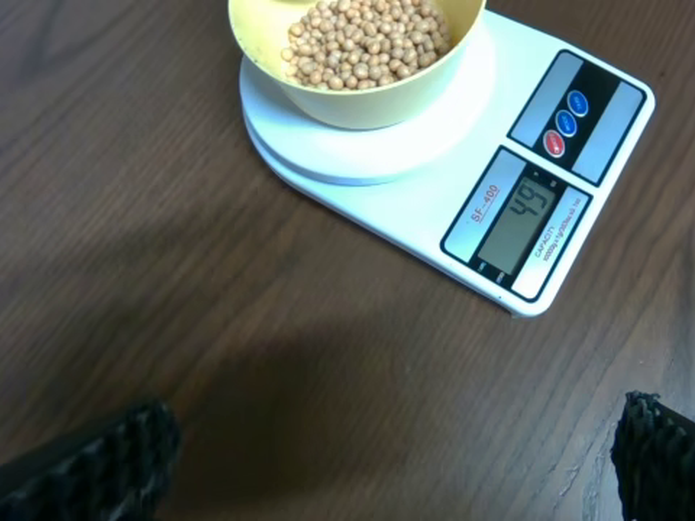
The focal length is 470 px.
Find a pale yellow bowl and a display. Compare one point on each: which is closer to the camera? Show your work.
Pale yellow bowl: at (378, 107), depth ≈ 21.4 cm
Display: at (530, 203), depth ≈ 24.3 cm
Depths: 21.4 < 24.3
Closer to the camera: pale yellow bowl
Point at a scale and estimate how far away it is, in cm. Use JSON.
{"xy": [478, 183], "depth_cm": 24.7}
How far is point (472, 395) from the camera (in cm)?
23.1
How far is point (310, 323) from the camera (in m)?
0.250
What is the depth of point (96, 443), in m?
0.074
